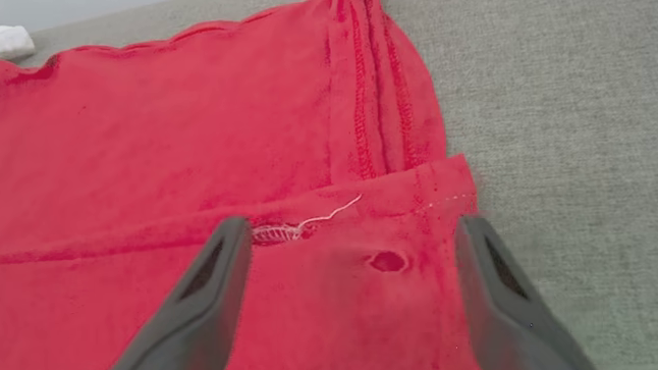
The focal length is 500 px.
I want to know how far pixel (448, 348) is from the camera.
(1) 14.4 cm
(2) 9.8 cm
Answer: 1
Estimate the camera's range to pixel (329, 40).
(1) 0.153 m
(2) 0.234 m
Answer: 2
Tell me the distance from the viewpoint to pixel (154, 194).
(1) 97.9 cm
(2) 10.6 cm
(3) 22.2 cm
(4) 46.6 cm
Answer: 3
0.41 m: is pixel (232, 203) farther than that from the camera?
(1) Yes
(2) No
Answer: 2
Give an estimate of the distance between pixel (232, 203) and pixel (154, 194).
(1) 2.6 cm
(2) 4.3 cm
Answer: 2
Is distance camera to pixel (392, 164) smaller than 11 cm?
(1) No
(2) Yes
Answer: 1
